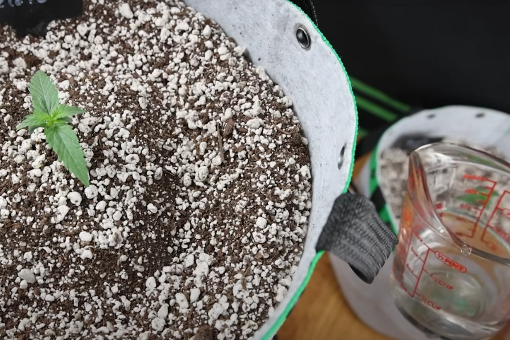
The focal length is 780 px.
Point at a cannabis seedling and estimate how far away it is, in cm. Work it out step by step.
Location: (56, 126)
Edges: (32, 76), (86, 186)
Size in the image = √((86 - 32)² + (186 - 76)²) = 123 px
Physical size ≈ 7.4 cm
Depth = focal length × physical size / size in the image = 780 × 7.4 / 123 = 46.9 cm
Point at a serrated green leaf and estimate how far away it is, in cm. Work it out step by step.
Location: (68, 150)
Edges: (53, 125), (88, 185)
Size in the image = √((88 - 53)² + (185 - 125)²) = 69 px
Physical size ≈ 4.1 cm
Depth = focal length × physical size / size in the image = 780 × 4.1 / 69 = 46.3 cm
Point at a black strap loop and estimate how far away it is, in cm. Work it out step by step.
Location: (357, 235)
Edges: (337, 198), (378, 273)
Size in the image = √((378 - 337)² + (273 - 198)²) = 85 px
Physical size ≈ 4.5 cm
Depth = focal length × physical size / size in the image = 780 × 4.5 / 85 = 41.3 cm
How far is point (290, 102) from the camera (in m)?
0.516
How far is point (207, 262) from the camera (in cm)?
48.0
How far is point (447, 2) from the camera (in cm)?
63.7
